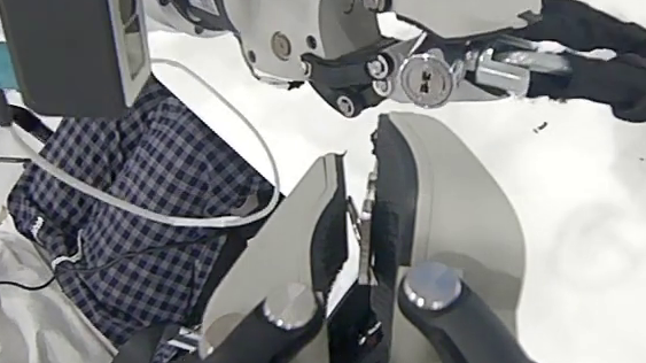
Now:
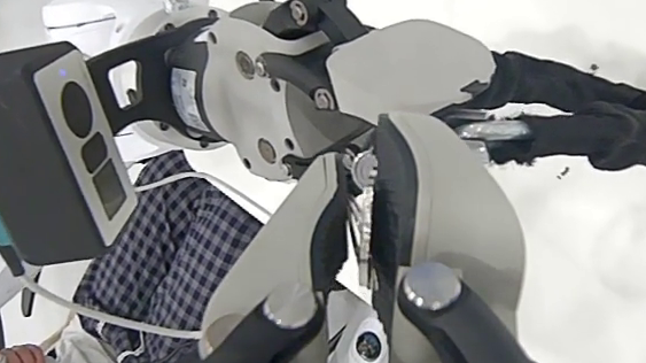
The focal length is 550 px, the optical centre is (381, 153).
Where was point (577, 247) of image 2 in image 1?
[543, 199]
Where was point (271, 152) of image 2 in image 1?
[286, 48]
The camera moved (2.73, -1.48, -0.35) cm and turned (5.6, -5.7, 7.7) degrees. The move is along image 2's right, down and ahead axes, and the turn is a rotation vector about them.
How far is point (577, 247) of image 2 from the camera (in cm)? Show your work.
In image 1: (543, 199)
Lens distortion: small
Corrected for the turn = (543, 199) rotated by (-5.6, 5.7, -7.7) degrees = (615, 229)
Shift in x = 615 - 577 = 38 px
Pixels from centre = 615 - 381 = 234 px
Depth = (focal length * move right - pixels from centre * move ahead) / shift = (550 * 2.73 - 234 * (-0.35)) / 38 = (1501.5 - (-81.9)) / 38 = 1583.4 / 38 = 41.7 cm
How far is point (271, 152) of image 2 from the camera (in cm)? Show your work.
In image 1: (286, 48)
Lens distortion: small
Corrected for the turn = (286, 48) rotated by (-5.6, 5.7, -7.7) degrees = (333, 113)
Shift in x = 333 - 271 = 62 px
Pixels from centre = 333 - 381 = -48 px
Depth = (focal length * move right - pixels from centre * move ahead) / shift = (550 * 2.73 - (-48) * (-0.35)) / 62 = (1501.5 - 16.8) / 62 = 1484.7 / 62 = 23.9 cm
